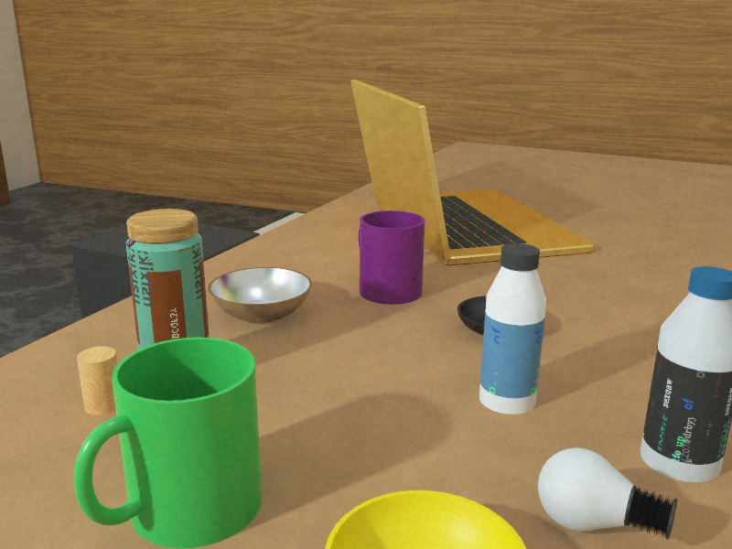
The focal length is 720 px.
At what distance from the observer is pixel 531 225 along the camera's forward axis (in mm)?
1065

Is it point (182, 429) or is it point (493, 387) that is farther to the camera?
point (493, 387)

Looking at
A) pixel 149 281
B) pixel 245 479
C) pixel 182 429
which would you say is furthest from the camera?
pixel 149 281

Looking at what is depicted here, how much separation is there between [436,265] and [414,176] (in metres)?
0.122

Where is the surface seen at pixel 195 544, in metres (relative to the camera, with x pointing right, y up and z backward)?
(-0.106, -0.168, -0.447)

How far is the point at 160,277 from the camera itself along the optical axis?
1.929 ft

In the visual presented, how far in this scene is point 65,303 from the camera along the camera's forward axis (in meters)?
2.374

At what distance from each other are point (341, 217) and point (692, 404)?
72.2cm

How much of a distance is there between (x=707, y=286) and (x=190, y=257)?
1.283 feet

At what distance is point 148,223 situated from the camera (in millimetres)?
584

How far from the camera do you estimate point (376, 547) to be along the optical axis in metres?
0.432

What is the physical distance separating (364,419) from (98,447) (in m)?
0.234

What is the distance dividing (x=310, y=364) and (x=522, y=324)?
211 millimetres

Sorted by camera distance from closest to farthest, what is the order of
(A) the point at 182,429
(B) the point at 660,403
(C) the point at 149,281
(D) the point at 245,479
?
(A) the point at 182,429
(D) the point at 245,479
(B) the point at 660,403
(C) the point at 149,281

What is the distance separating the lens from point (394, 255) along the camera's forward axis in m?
0.791

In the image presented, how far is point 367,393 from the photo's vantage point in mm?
625

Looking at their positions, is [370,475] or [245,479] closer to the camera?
[245,479]

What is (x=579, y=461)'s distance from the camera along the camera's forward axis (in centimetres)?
45.0

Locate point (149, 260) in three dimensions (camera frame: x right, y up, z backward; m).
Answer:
(-0.175, 0.011, -0.583)

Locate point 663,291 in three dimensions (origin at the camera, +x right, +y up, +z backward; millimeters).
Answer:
(354, -20, -855)

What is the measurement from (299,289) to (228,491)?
14.74 inches

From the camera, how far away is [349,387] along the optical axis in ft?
2.085
